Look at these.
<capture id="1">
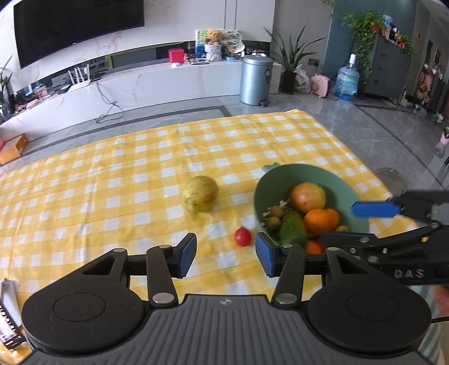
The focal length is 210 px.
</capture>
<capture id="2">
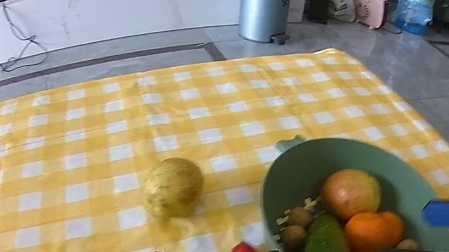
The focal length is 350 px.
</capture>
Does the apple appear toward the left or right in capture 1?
right
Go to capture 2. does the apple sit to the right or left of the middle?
right
